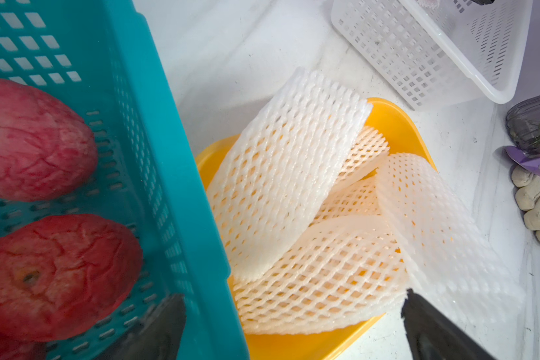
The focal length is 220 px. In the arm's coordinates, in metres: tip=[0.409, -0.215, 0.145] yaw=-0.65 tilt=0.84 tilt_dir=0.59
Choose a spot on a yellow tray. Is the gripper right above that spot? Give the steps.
Yellow tray: pixel (328, 352)
Where the gripper would land: (263, 287)
Gap right in the image ≈ 0.045 m
Gap up in the image ≈ -0.039 m
Image right, in the arm's axes = (cos(yaw), sin(yaw)) = (cos(-0.65), sin(-0.65)) = (0.796, -0.605)
Image up, in the arm's axes = (-sin(yaw), cos(yaw)) = (0.605, 0.796)
Move = gap right × image right + gap up × image up = 0.045 × (0.796, -0.605) + (-0.039) × (0.605, 0.796) = (0.012, -0.058) m
New position = tip + move = (0.409, -0.215) + (0.012, -0.058) = (0.421, -0.273) m
Length of the move = √(0.012² + (-0.058)²) = 0.059 m
Lined up (within 0.02 m)? 0.059 ≥ 0.02, so no
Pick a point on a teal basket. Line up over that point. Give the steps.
Teal basket: pixel (165, 157)
Where the gripper would land: (263, 287)
Gap right in the image ≈ -0.064 m
Gap up in the image ≈ 0.062 m
Image right, in the arm's axes = (cos(yaw), sin(yaw)) = (cos(-0.65), sin(-0.65)) = (0.796, -0.605)
Image up, in the arm's axes = (-sin(yaw), cos(yaw)) = (0.605, 0.796)
Move = gap right × image right + gap up × image up = -0.064 × (0.796, -0.605) + 0.062 × (0.605, 0.796) = (-0.013, 0.088) m
New position = tip + move = (0.409, -0.215) + (-0.013, 0.088) = (0.396, -0.127) m
Length of the move = √((-0.013)² + 0.088²) = 0.089 m
Lined up before the move (within 0.02 m)? 0.089 ≥ 0.02, so no
